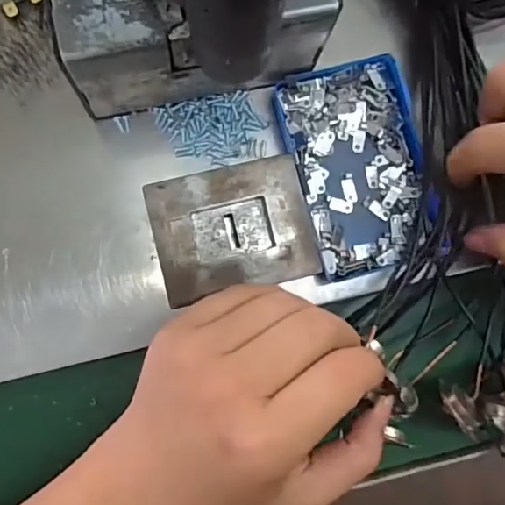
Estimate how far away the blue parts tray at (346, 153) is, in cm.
30.0
